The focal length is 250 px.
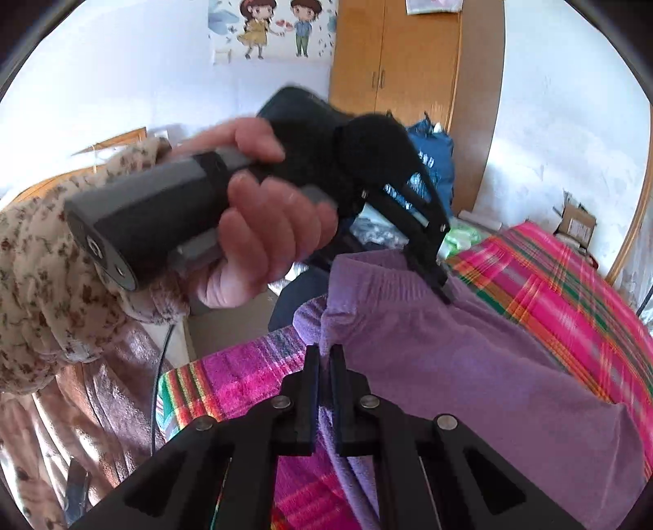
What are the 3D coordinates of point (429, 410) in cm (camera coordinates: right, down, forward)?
(6.3, 7.4, 12.7)

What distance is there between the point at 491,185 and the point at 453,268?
4.407 ft

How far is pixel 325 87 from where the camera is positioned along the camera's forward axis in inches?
44.76

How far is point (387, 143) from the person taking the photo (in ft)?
0.358

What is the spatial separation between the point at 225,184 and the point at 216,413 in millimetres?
123

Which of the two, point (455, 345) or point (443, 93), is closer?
point (455, 345)

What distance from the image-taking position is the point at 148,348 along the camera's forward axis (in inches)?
17.24

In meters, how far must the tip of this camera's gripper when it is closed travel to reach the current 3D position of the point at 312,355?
0.020

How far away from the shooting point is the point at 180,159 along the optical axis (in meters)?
0.066

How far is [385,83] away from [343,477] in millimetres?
1315

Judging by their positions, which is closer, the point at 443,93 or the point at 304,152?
the point at 304,152

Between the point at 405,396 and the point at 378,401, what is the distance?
7.1 cm

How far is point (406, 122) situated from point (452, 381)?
1110 mm

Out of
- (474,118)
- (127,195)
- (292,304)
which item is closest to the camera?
(127,195)

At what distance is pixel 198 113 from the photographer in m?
0.882

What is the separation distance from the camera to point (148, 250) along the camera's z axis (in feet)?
0.187

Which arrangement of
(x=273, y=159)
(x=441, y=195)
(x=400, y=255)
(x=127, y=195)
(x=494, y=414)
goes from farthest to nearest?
(x=441, y=195) > (x=400, y=255) > (x=494, y=414) > (x=273, y=159) > (x=127, y=195)

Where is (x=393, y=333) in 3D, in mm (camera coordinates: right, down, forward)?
(47, 31, 162)

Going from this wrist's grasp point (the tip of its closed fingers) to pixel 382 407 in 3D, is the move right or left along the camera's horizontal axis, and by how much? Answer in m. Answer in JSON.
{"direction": "right", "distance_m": 0.018}

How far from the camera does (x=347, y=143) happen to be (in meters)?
0.108

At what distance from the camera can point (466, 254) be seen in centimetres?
27.9

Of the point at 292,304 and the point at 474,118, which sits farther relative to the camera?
the point at 474,118

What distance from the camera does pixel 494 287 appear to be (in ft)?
0.760

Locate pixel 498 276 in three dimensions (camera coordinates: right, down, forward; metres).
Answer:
(0.208, -0.012, 0.247)

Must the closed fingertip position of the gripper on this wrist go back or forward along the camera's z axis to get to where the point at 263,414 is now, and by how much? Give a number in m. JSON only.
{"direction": "back", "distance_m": 0.058}

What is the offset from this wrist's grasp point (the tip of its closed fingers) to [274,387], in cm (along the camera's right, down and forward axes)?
(-3.1, 2.5, 1.3)

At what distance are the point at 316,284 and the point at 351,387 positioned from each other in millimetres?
272
